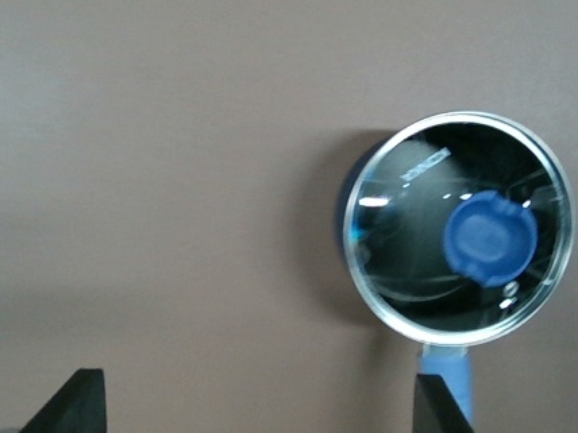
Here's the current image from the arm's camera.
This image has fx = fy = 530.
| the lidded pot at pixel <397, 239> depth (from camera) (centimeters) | 42.9 |
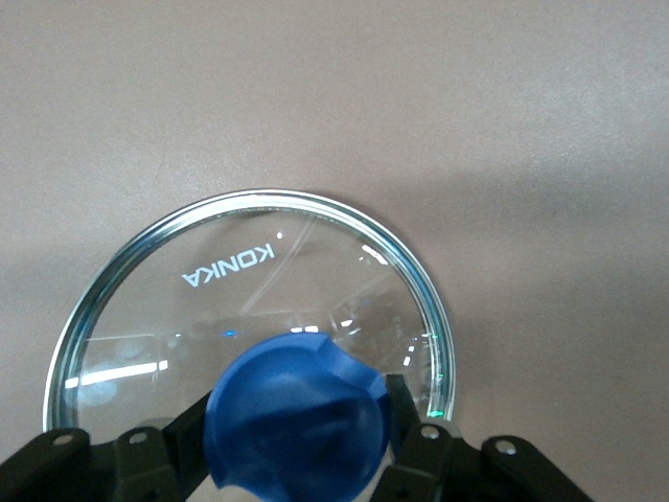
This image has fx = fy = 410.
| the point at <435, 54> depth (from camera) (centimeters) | 18.6 |
